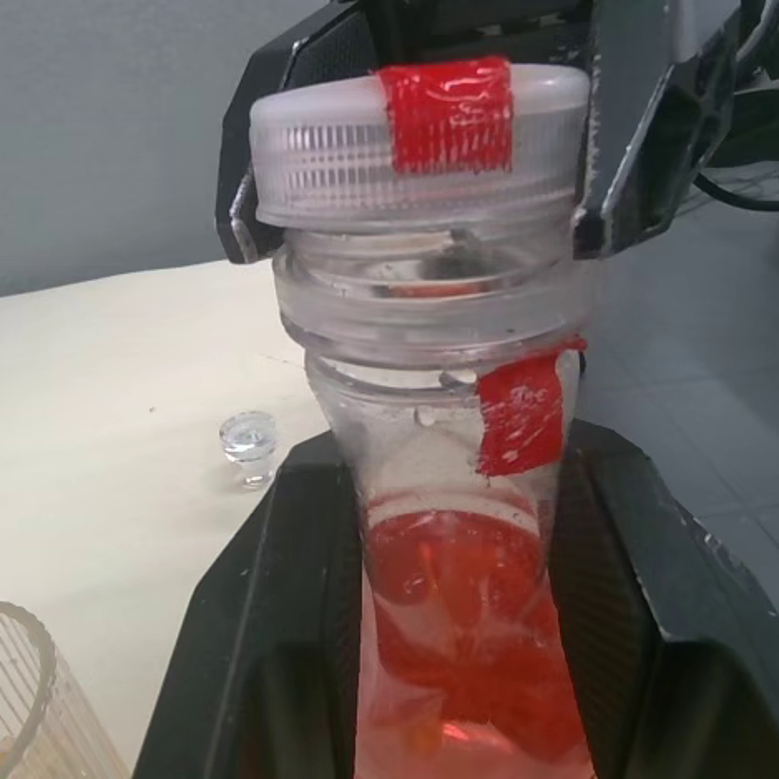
How should the cap seen at <334, 165> be displaced, using the camera's left/right, up/down and forward/back directions, so that it sits where the bottle seen at <434, 293> is? Answer in centimetres. Use signs: + is right and up and forward.
[+0.9, -1.2, +0.2]
Would the cap seen at <334, 165> be too wide to fit between fingers spread 3 centimetres apart? Return a boolean.
false
